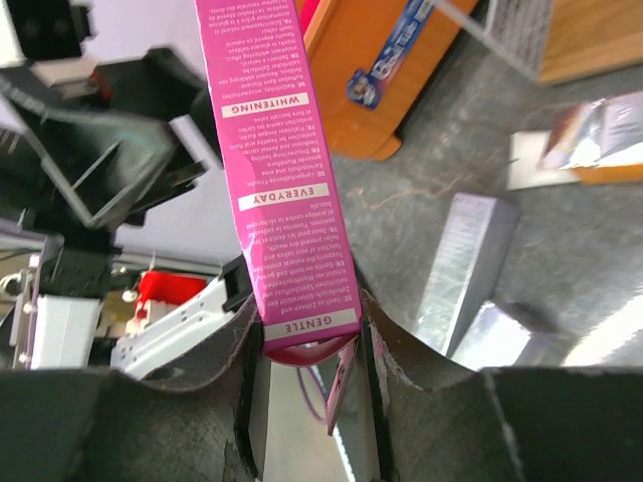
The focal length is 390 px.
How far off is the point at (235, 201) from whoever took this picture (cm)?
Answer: Approximately 11.4 cm
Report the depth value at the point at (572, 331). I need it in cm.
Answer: Approximately 28.7 cm
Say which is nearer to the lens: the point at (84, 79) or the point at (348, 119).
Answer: The point at (84, 79)
